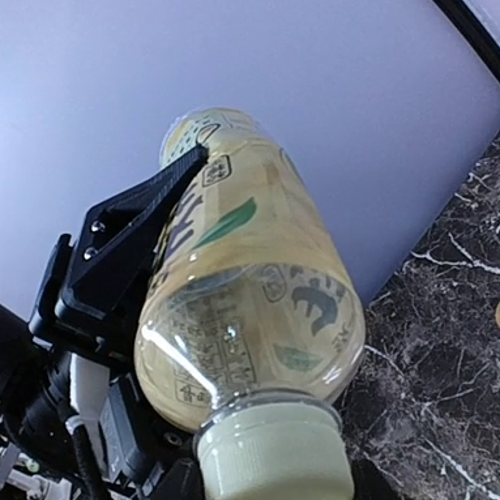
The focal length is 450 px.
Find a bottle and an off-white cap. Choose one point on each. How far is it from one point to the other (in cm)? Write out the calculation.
Bottle: pixel (250, 342), depth ~ 9.6 cm
Off-white cap: pixel (276, 466), depth ~ 7.4 cm
Gap in the image plane ~ 2.0 cm
Depth gap = 9.6 - 7.4 = 2.2 cm
Straight-line distance = sqrt(gap in the image plane**2 + depth gap**2) = sqrt(2.0**2 + 2.2**2) = 3.0 cm
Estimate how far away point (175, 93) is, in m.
0.573
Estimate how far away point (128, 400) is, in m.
0.145
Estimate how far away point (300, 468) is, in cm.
7.4
